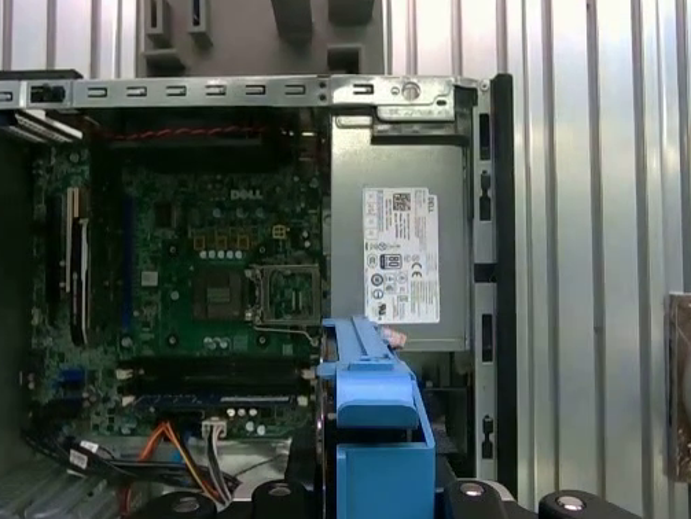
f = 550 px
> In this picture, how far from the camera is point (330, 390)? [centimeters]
14.0 centimeters.
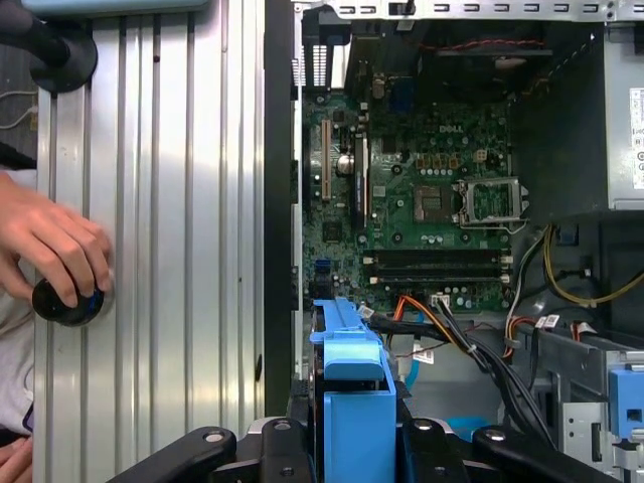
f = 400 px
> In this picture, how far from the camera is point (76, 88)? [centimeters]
46.2 centimeters.
